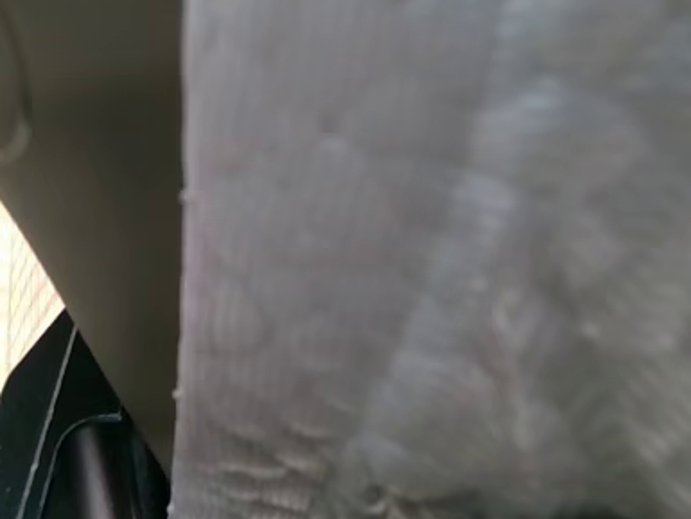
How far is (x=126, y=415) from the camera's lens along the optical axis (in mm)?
74

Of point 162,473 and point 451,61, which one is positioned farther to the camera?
point 162,473

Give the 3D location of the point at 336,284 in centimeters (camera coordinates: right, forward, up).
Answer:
(-0.1, 6.2, -0.2)

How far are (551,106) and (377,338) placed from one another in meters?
0.025

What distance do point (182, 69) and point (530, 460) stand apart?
47 millimetres

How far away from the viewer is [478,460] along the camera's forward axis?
0.067 m

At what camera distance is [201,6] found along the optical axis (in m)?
0.053

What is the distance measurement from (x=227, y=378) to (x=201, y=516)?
0.016m

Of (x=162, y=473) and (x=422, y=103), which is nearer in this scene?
(x=422, y=103)

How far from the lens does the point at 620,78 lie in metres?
0.050

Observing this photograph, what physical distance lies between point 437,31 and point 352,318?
26 mm

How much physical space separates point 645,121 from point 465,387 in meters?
0.027

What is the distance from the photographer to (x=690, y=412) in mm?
59

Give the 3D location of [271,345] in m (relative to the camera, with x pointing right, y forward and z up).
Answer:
(-0.007, 0.066, -0.008)

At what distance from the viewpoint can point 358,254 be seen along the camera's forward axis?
2.36 inches

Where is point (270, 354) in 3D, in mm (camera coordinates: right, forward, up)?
(-7, 67, -9)

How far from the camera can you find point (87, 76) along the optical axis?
2.42 inches

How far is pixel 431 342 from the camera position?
0.063 metres

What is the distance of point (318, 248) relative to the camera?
60 millimetres
